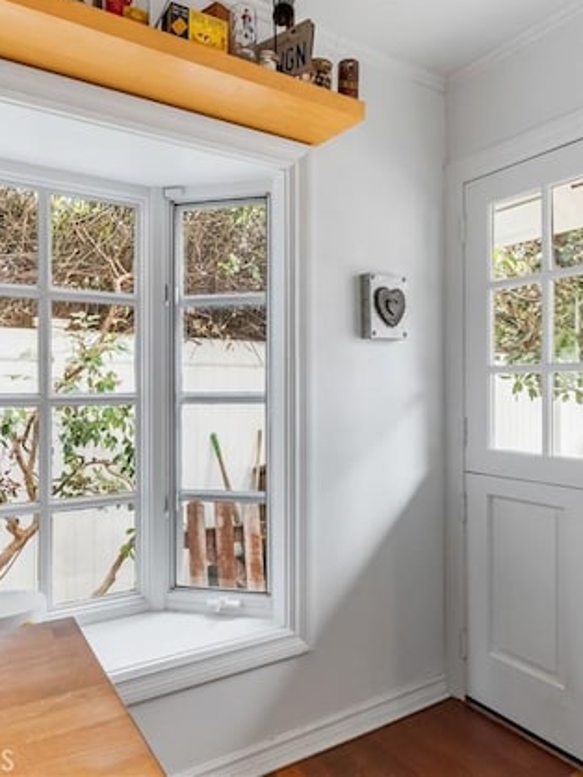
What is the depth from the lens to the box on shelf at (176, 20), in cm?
140.0
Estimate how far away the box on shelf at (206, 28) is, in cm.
143.2
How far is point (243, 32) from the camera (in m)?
1.52
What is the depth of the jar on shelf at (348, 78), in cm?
170.8
